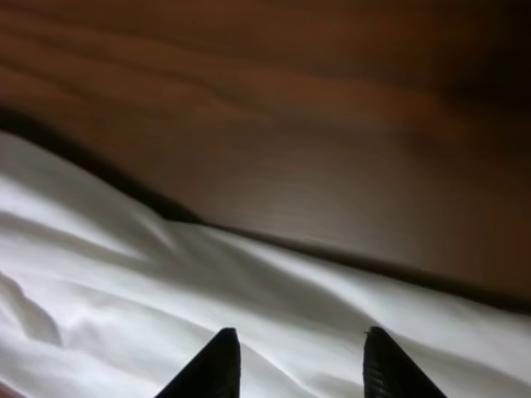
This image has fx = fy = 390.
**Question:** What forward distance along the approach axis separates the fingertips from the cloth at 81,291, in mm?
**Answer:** 115 millimeters

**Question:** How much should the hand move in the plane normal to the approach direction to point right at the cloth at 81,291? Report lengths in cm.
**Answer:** 12.9 centimeters left, 6.3 centimeters down

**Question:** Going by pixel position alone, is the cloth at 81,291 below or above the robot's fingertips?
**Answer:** above

